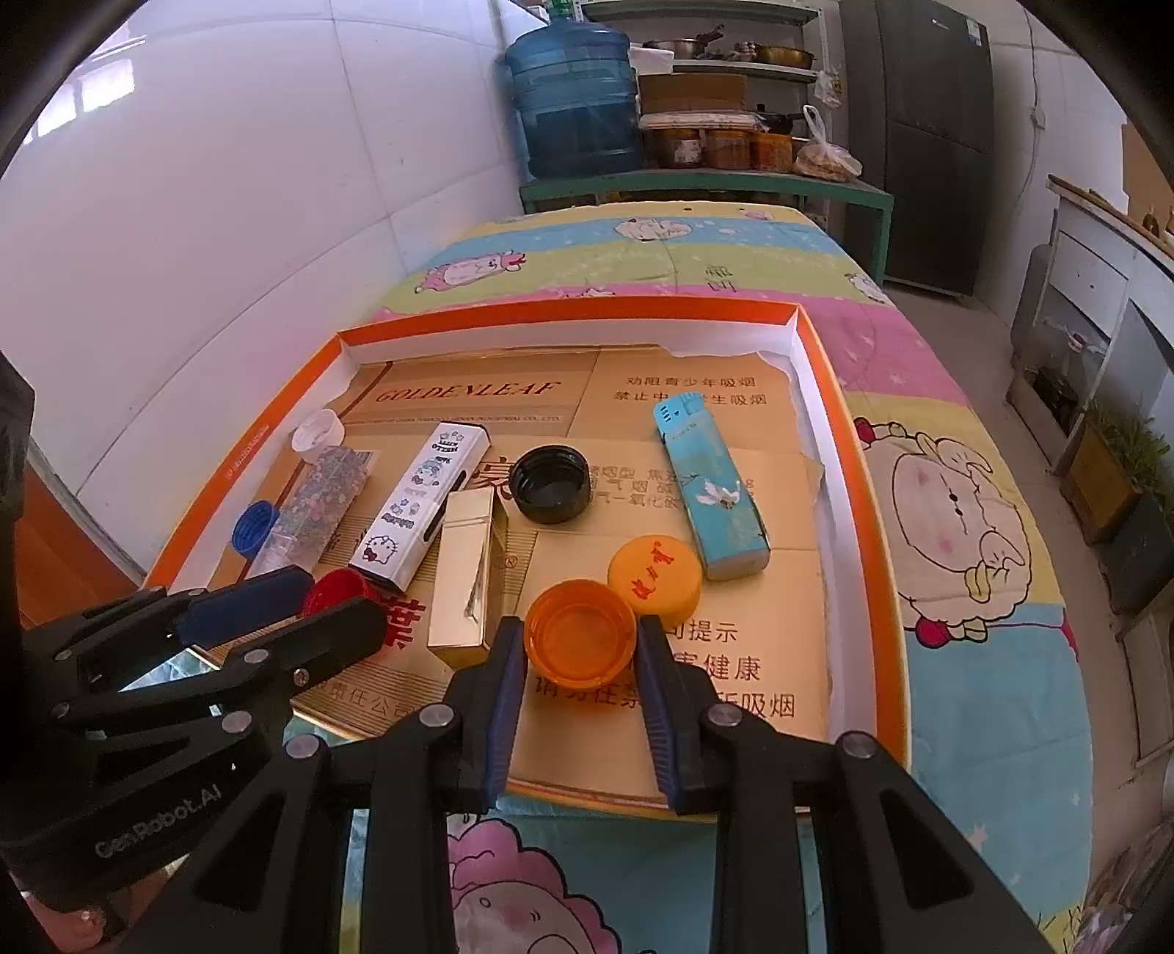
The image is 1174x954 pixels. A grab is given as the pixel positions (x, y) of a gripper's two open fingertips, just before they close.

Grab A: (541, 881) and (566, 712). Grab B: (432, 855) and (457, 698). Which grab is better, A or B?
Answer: A

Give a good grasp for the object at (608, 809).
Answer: [[572, 849], [596, 757]]

